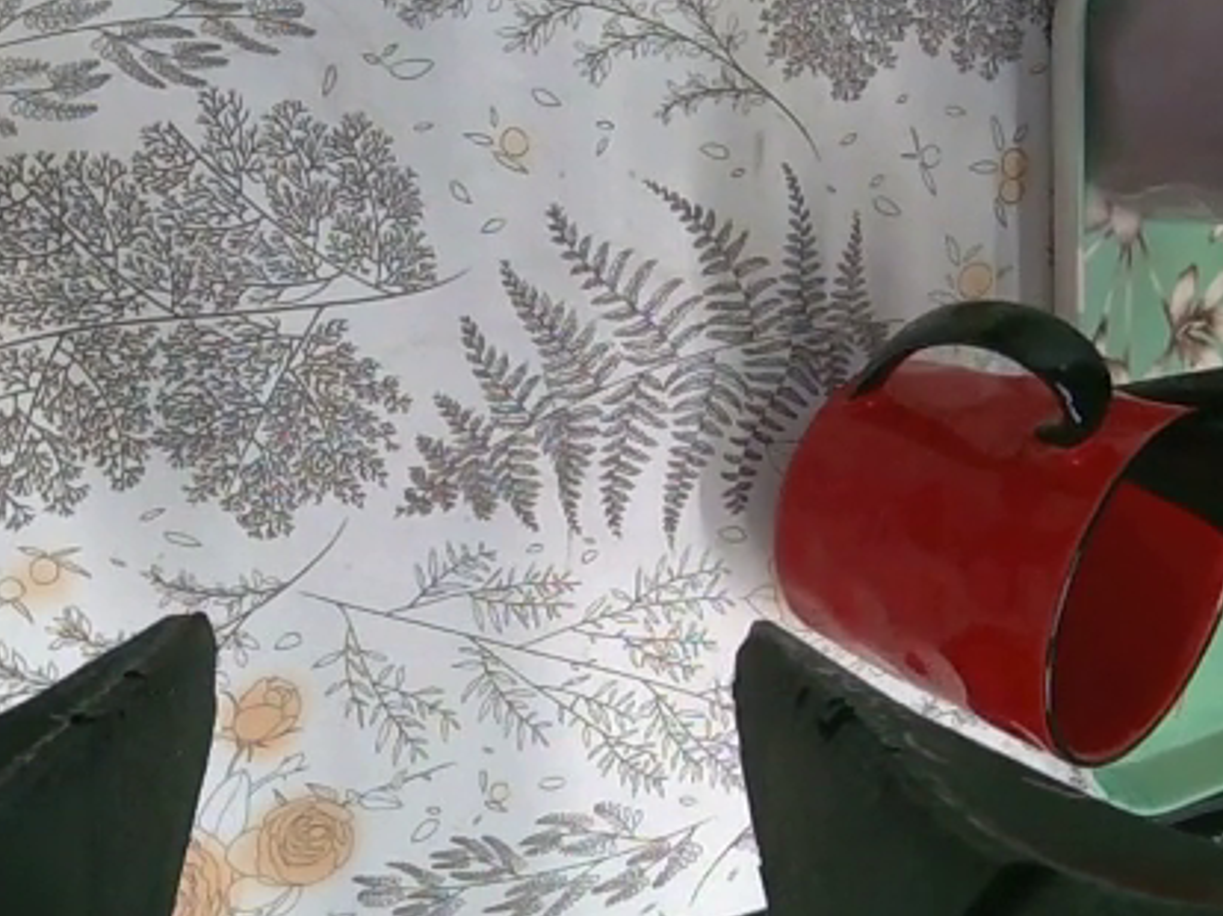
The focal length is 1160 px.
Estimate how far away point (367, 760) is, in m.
0.32
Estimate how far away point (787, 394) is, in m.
0.34
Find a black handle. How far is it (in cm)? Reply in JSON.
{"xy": [1020, 332], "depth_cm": 24.3}
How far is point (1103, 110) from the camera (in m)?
0.33
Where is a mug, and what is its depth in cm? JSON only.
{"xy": [967, 536], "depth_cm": 26.0}
